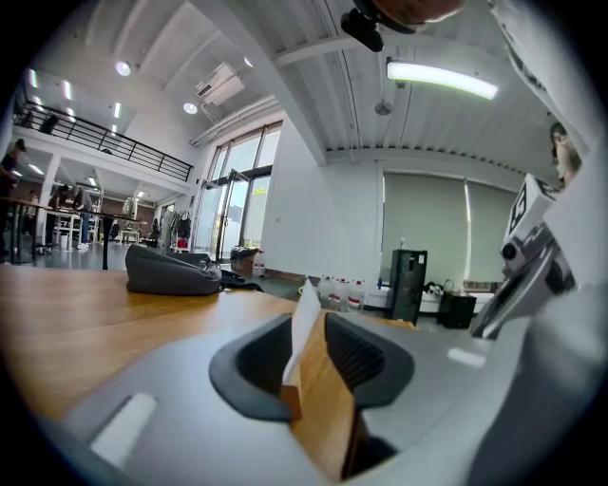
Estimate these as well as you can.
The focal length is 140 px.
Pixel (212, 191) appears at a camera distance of four hundred twenty-two centimetres.
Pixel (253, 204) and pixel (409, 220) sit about three hundred sixty-five centimetres from each other.
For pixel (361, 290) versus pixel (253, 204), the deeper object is pixel (253, 204).
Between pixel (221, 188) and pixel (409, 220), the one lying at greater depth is pixel (221, 188).
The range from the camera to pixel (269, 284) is two hundred thirty-two centimetres.
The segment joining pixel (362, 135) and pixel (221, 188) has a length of four hundred forty-six centimetres.
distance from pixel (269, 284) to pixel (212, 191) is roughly four hundred three centimetres
